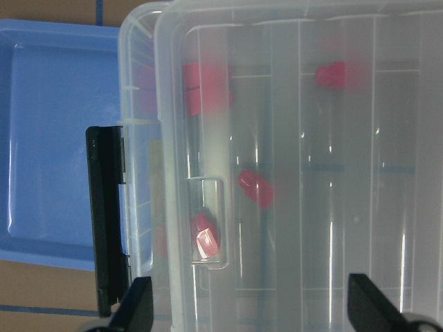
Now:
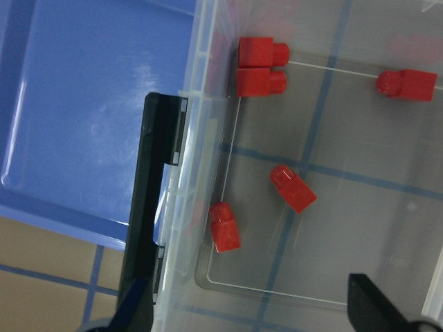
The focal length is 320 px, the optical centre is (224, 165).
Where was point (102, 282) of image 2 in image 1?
hidden
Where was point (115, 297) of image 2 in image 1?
hidden
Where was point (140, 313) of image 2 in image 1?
on the gripper
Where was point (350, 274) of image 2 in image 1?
on the gripper
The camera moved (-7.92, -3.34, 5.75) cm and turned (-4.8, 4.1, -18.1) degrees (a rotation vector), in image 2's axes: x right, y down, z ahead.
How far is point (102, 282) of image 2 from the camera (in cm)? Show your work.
In image 1: hidden, so can't triangulate
Depth: about 42.1 cm
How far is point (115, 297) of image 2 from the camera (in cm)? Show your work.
In image 1: hidden, so can't triangulate
Depth: about 42.7 cm
